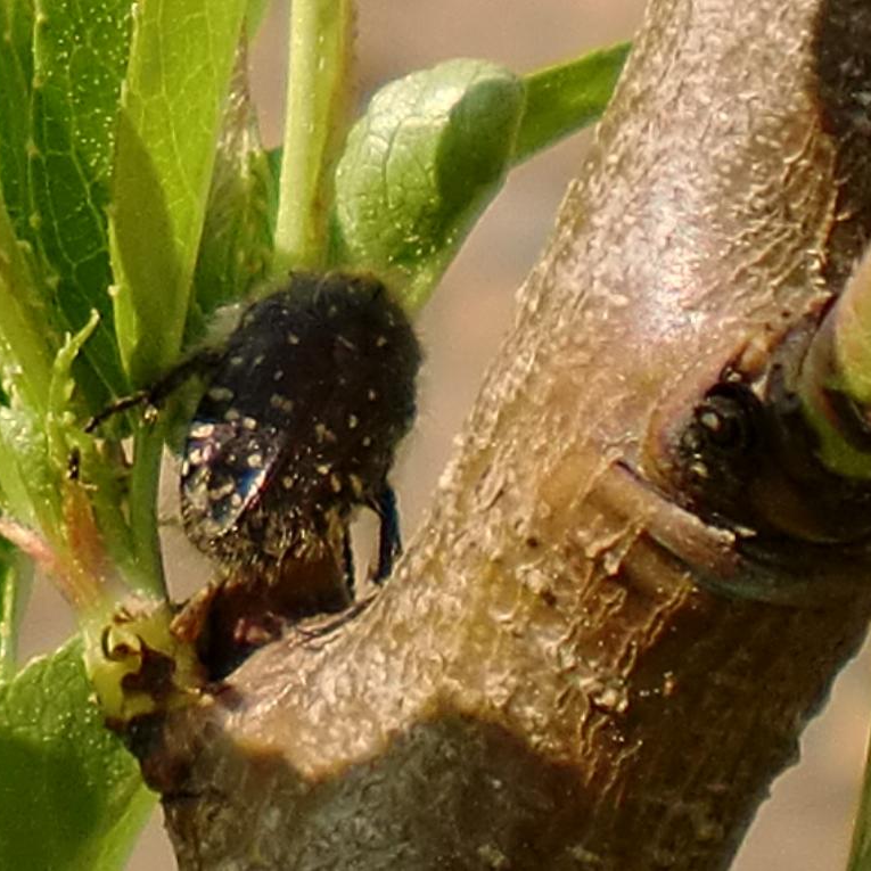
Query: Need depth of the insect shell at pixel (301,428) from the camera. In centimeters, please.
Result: 11 cm, roughly.
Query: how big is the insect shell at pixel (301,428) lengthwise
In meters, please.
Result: Best guess, 0.01 m.
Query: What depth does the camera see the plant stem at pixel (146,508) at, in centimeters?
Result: That's 10 cm.
